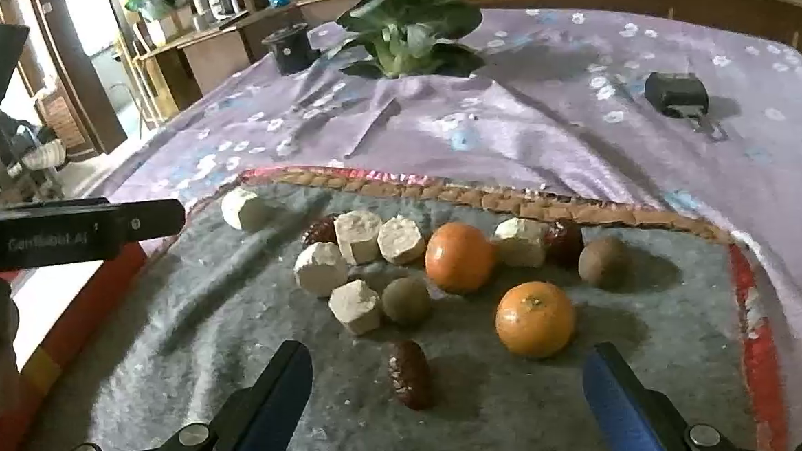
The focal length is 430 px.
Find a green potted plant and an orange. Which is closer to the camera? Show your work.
Green potted plant: pixel (410, 23), depth ≈ 38.6 cm
Orange: pixel (537, 315), depth ≈ 16.7 cm
Compare the depths: 16.7 < 38.6
Closer: orange
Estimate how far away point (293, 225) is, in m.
0.270
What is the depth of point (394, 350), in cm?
18.1
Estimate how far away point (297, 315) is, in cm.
21.9
